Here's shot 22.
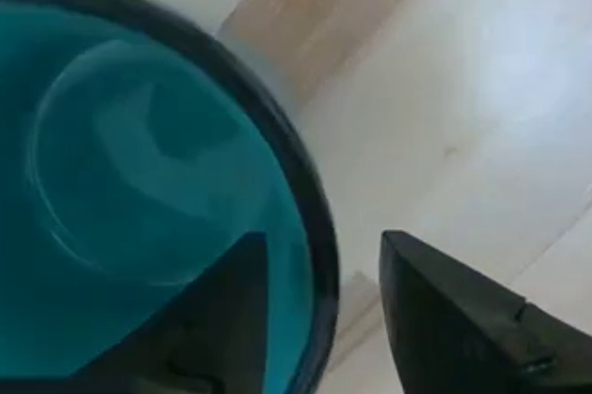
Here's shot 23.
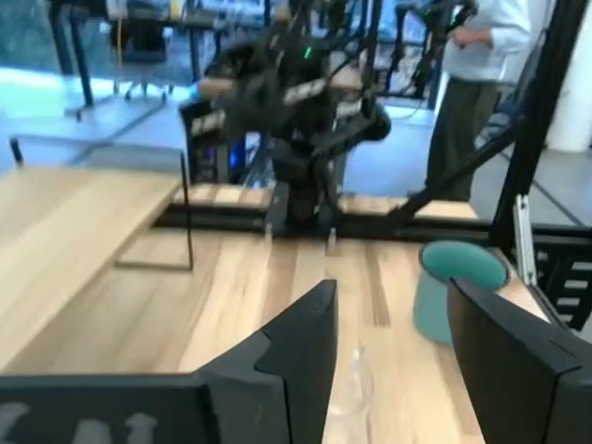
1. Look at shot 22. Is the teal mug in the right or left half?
left
